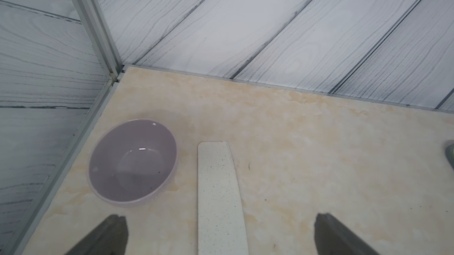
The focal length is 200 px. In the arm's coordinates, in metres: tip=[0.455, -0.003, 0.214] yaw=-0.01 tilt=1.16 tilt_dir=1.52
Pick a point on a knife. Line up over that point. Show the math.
Knife: pixel (218, 196)
Going straight down, the gripper lands at: (197, 252)
Offset right in the image ≈ 0.028 m
Offset up in the image ≈ 0.063 m
Image right, in the arm's axes = (cos(yaw), sin(yaw)) = (cos(-0.01), sin(-0.01)) = (1.000, -0.010)
Image up, in the arm's axes = (-sin(yaw), cos(yaw)) = (0.010, 1.000)
Move = offset right · image right + offset up · image up = 0.028 · (1.000, -0.010) + 0.063 · (0.010, 1.000) = (0.029, 0.063) m
Goal = tip + move = (0.455, -0.003) + (0.029, 0.063) = (0.484, 0.060) m
Distance to move = √(0.029² + 0.063²) = 0.069 m
Lined up before the move (within 0.02 m)? 0.069 ≥ 0.02, so no
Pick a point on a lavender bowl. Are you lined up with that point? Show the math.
Lavender bowl: pixel (133, 161)
Going straight down, the gripper lands at: (197, 252)
Offset right in the image ≈ -0.103 m
Offset up in the image ≈ 0.107 m
Image right, in the arm's axes = (cos(yaw), sin(yaw)) = (cos(-0.01), sin(-0.01)) = (1.000, -0.010)
Image up, in the arm's axes = (-sin(yaw), cos(yaw)) = (0.010, 1.000)
Move = offset right · image right + offset up · image up = -0.103 · (1.000, -0.010) + 0.107 · (0.010, 1.000) = (-0.102, 0.108) m
Goal = tip + move = (0.455, -0.003) + (-0.102, 0.108) = (0.353, 0.105) m
Distance to move = √((-0.102)² + 0.108²) = 0.149 m
Lined up (within 0.02 m)? 0.149 ≥ 0.02, so no
